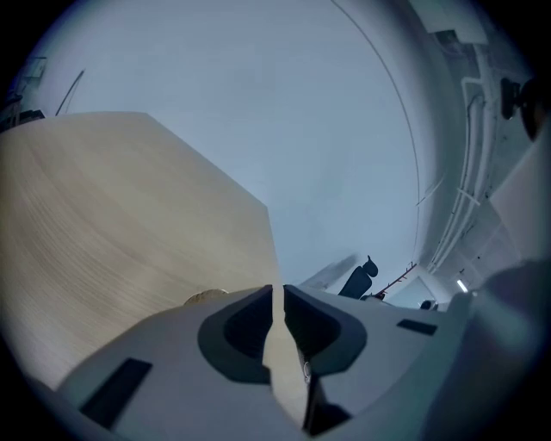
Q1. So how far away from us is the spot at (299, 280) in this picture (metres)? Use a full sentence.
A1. The z-distance from the camera to the spot at (299, 280) is 1.548 metres.

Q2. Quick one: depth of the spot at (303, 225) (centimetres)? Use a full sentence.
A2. The spot at (303, 225) appears at a camera distance of 104.9 centimetres.

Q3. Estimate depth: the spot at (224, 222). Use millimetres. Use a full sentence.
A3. The spot at (224, 222) lies at roughly 433 millimetres from the camera.

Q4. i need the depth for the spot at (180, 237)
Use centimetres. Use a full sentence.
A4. The depth of the spot at (180, 237) is 26.6 centimetres.

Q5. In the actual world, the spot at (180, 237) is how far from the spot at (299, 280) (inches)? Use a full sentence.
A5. The estimated distance from the spot at (299, 280) to the spot at (180, 237) is 61.4 inches.

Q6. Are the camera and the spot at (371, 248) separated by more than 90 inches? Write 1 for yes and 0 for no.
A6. 0

